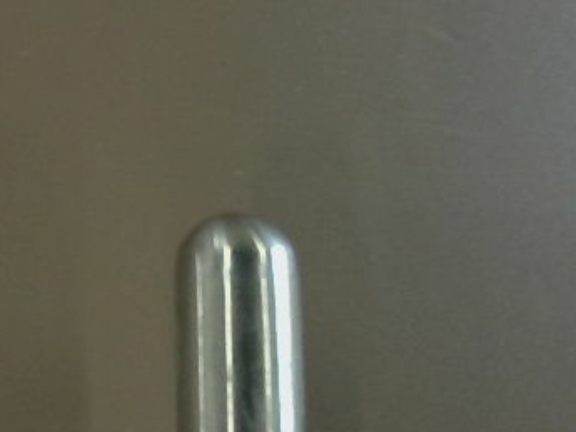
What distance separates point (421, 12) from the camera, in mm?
231 mm
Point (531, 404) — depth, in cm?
23.4 cm
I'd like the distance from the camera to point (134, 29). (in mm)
200 mm
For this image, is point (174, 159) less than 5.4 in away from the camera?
No
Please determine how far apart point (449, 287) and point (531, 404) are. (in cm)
4.3 cm
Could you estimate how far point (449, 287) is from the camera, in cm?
22.7 cm
